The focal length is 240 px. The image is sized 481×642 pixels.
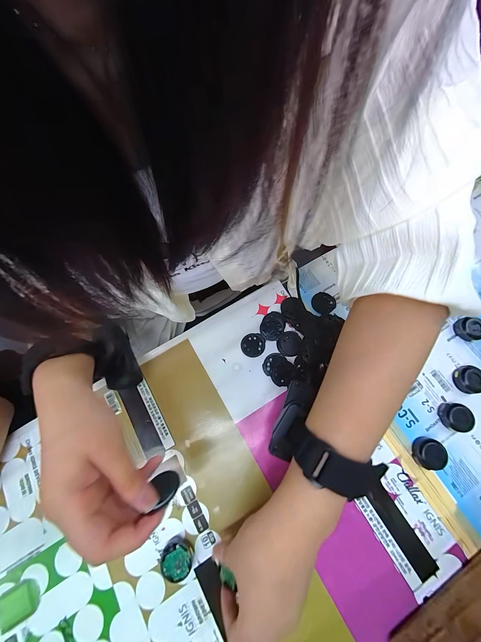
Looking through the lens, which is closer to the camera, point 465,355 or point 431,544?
point 431,544

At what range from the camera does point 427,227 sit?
13.9cm

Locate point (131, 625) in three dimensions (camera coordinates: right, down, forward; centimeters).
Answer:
(-10.1, 28.1, 21.8)

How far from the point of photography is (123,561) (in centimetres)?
23.3

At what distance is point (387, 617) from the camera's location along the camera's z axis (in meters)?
0.21

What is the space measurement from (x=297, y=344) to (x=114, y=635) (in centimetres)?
32.9

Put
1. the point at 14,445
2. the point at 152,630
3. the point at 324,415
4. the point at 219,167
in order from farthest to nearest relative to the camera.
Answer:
1. the point at 14,445
2. the point at 152,630
3. the point at 324,415
4. the point at 219,167

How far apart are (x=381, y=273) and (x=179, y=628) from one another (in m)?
0.35

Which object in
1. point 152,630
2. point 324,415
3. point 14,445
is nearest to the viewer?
point 324,415

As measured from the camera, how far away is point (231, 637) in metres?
0.17

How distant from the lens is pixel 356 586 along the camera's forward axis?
22.4 cm

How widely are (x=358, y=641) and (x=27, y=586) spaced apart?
1.034ft

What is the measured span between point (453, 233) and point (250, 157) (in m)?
0.12

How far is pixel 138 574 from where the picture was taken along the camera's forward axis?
0.23 m

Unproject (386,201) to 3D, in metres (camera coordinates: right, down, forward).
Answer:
(0.088, -0.072, 0.142)

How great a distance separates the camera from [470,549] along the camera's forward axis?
0.23 metres

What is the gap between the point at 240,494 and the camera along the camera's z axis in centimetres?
25.0

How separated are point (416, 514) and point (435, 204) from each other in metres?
0.29

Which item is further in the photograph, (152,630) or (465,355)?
(465,355)

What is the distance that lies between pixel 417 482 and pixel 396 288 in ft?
0.76

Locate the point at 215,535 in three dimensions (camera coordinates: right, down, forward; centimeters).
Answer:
(-2.5, 21.6, 23.7)

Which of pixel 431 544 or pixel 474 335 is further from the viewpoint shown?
pixel 474 335

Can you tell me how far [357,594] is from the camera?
222 millimetres
